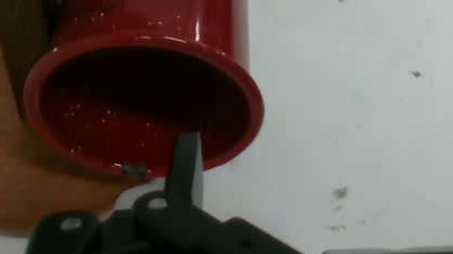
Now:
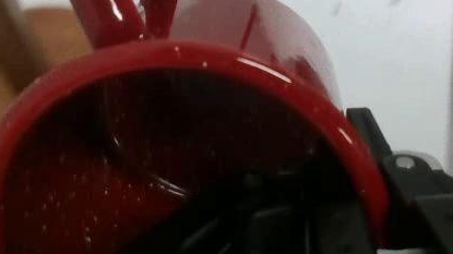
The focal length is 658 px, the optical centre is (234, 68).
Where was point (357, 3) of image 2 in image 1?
[440, 71]
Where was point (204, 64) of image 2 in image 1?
moved
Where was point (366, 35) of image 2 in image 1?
[447, 110]
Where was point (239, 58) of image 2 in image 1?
moved
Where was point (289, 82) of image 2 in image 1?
moved
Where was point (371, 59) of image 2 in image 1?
[451, 140]
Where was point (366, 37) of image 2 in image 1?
[447, 113]
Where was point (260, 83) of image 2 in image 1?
moved
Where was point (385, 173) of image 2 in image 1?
on the gripper
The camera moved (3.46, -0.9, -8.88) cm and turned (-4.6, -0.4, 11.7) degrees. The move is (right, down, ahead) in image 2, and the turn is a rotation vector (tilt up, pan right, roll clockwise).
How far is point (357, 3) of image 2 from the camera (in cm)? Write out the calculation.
Match in image 1: (440, 71)
Lens distortion: small
With the camera's turn undone = (440, 71) rotated by (4.6, 0.4, -11.7) degrees = (437, -24)
Disparity in x = 437 - 357 = 80 px
Pixels from centre = 437 - 234 = 203 px
Depth = (focal length * move right - pixels from centre * move ahead) / disparity = (658 * 3.46 - 203 * (-8.88)) / 80 = (2276.68 - (-1802.64)) / 80 = 4079.32 / 80 = 51.0 cm
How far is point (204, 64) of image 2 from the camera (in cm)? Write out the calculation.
Match in image 1: it moved, so can't triangulate
Depth ≈ 13.1 cm
